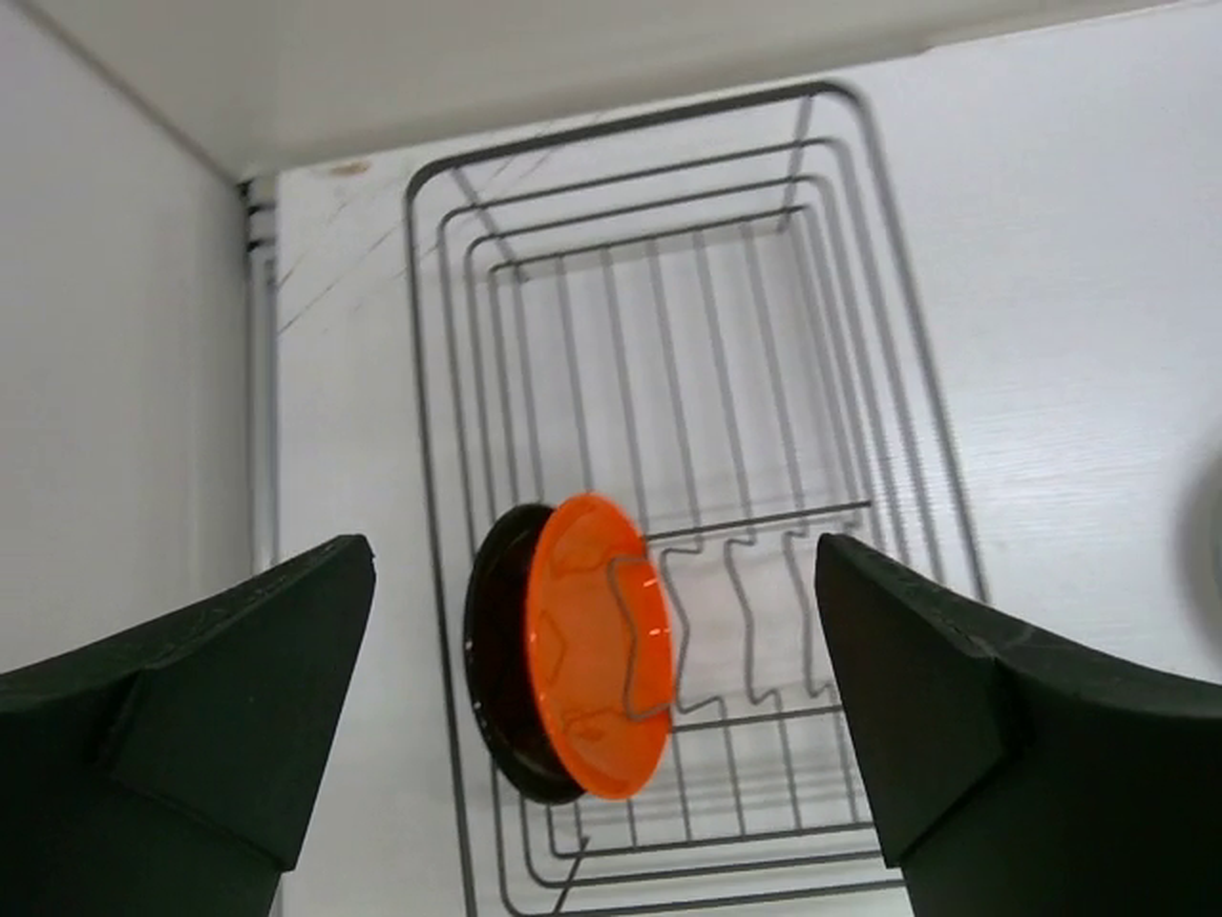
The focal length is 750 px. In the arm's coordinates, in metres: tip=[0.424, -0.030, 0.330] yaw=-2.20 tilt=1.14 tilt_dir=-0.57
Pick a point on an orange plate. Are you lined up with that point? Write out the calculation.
Orange plate: pixel (583, 654)
Where the gripper would land if lowered straight down: (678, 620)
Gap right in the image: about -0.039 m
Gap up in the image: about -0.020 m
Image right, in the arm's axes = (cos(yaw), sin(yaw)) = (cos(-2.20), sin(-2.20)) = (-0.589, -0.808)
Image up, in the arm's axes = (-sin(yaw), cos(yaw)) = (0.808, -0.589)
Move = gap right * image right + gap up * image up = -0.039 * (-0.589, -0.808) + (-0.020) * (0.808, -0.589) = (0.007, 0.043) m
Target = tip + move = (0.424, -0.030) + (0.007, 0.043) = (0.431, 0.013) m
Length of the move = sqrt(0.007^2 + 0.043^2) = 0.044 m
Lined up (within 0.02 m)? 0.044 >= 0.02, so no
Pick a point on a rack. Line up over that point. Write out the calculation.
Rack: pixel (669, 323)
Where the gripper would land if lowered straight down: (678, 620)
Gap right in the image: about -0.001 m
Gap up in the image: about 0.188 m
Image right, in the arm's axes = (cos(yaw), sin(yaw)) = (cos(-2.20), sin(-2.20)) = (-0.589, -0.808)
Image up, in the arm's axes = (-sin(yaw), cos(yaw)) = (0.808, -0.589)
Move = gap right * image right + gap up * image up = -0.001 * (-0.589, -0.808) + 0.188 * (0.808, -0.589) = (0.152, -0.110) m
Target = tip + move = (0.424, -0.030) + (0.152, -0.110) = (0.576, -0.140) m
Length of the move = sqrt(0.152^2 + (-0.110)^2) = 0.188 m
Already lined up (within 0.02 m)? 0.188 >= 0.02, so no
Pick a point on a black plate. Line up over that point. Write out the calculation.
Black plate: pixel (493, 640)
Where the gripper would land if lowered straight down: (678, 620)
Gap right in the image: about -0.072 m
Gap up in the image: about -0.014 m
Image right, in the arm's axes = (cos(yaw), sin(yaw)) = (cos(-2.20), sin(-2.20)) = (-0.589, -0.808)
Image up, in the arm's axes = (-sin(yaw), cos(yaw)) = (0.808, -0.589)
Move = gap right * image right + gap up * image up = -0.072 * (-0.589, -0.808) + (-0.014) * (0.808, -0.589) = (0.031, 0.066) m
Target = tip + move = (0.424, -0.030) + (0.031, 0.066) = (0.455, 0.036) m
Length of the move = sqrt(0.031^2 + 0.066^2) = 0.073 m
Already lined up (within 0.02 m)? 0.073 >= 0.02, so no
